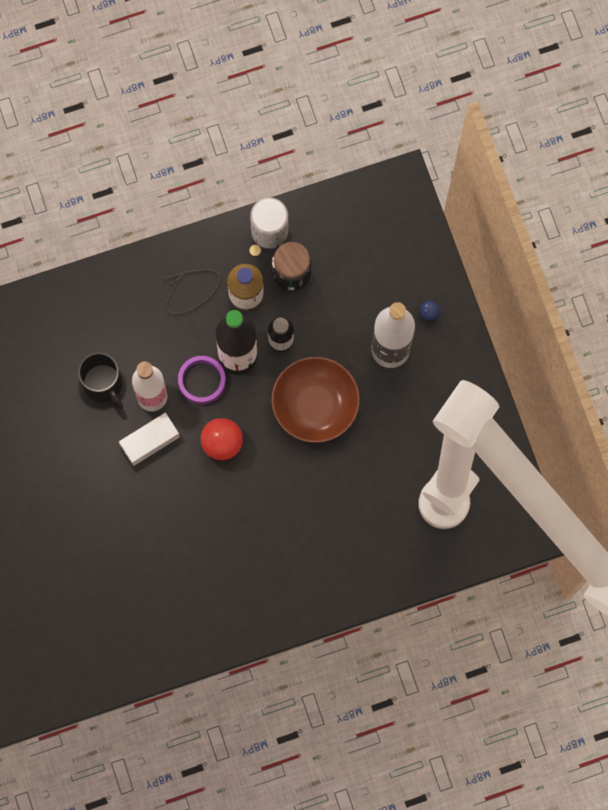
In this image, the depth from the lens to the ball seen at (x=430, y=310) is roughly 4.41 metres.
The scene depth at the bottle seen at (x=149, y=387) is 4.24 metres.
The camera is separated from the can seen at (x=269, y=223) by 4.37 metres.
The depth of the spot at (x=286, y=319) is 4.36 metres.
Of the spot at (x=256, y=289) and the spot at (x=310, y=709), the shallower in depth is the spot at (x=256, y=289).
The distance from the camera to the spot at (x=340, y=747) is 5.13 metres.
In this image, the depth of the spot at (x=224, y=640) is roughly 4.31 metres.
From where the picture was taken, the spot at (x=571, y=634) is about 5.19 metres away.
